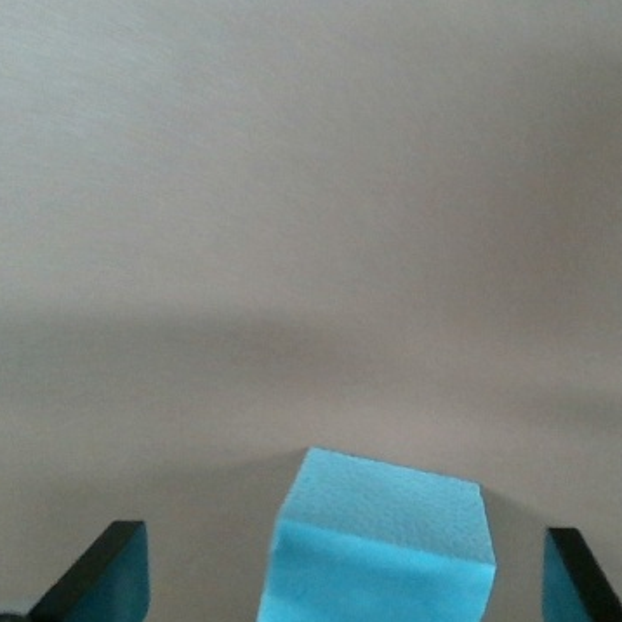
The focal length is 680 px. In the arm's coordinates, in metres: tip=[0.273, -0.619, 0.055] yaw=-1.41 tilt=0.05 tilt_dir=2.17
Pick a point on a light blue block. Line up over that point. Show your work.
Light blue block: at (381, 567)
Going straight down, the gripper lands at: (349, 551)
Offset right in the image ≈ 0.007 m
Offset up in the image ≈ -0.004 m
Image right, in the arm's axes = (cos(yaw), sin(yaw)) = (cos(-1.41), sin(-1.41)) = (0.160, -0.987)
Image up, in the arm's axes = (-sin(yaw), cos(yaw)) = (0.987, 0.160)
Move = offset right × image right + offset up × image up = 0.007 × (0.160, -0.987) + (-0.004) × (0.987, 0.160) = (-0.003, -0.008) m
Goal = tip + move = (0.273, -0.619) + (-0.003, -0.008) = (0.270, -0.627) m
Distance to move = √((-0.003)² + (-0.008)²) = 0.009 m
Lined up to begin with (within 0.02 m)? 0.009 < 0.02, so yes
